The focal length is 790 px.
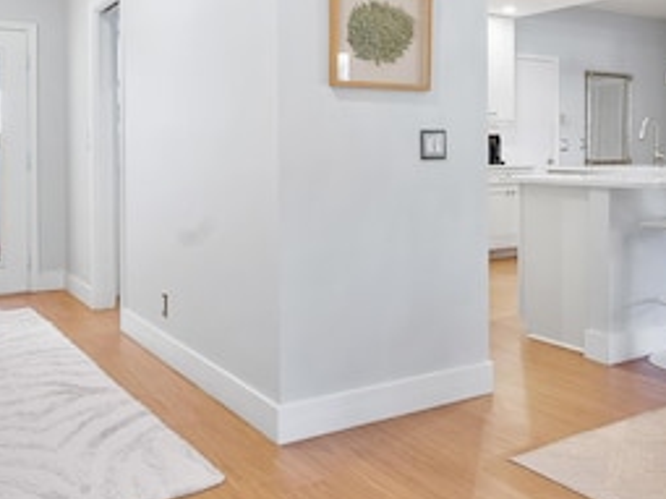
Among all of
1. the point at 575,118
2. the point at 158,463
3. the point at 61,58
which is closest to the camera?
the point at 158,463

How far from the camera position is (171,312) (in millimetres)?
4224

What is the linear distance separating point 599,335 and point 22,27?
4860mm

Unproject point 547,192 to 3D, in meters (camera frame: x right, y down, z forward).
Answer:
(1.20, -0.32, 4.29)

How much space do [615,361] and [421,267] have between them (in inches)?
51.5

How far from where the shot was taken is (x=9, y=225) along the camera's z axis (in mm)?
6466

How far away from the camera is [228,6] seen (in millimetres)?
3350

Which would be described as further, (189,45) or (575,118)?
(575,118)

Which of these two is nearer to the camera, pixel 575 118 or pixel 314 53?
pixel 314 53

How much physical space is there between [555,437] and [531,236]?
5.48 ft

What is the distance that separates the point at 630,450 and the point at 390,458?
85cm

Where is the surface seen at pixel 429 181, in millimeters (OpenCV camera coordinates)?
(410, -287, 3276)

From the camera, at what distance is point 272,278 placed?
121 inches

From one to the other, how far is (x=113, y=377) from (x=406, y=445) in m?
1.68

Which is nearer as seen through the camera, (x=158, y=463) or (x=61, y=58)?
(x=158, y=463)

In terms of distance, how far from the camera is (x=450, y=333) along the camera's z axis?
341cm

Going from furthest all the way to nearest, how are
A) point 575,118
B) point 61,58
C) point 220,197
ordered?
point 575,118 > point 61,58 > point 220,197

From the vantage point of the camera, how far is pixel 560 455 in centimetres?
280

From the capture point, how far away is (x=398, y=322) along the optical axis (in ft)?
10.8

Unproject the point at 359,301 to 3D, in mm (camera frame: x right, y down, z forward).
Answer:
(117, 196, 3193)

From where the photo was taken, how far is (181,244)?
404 centimetres

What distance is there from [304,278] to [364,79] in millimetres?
797

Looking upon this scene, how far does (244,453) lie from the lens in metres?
3.04
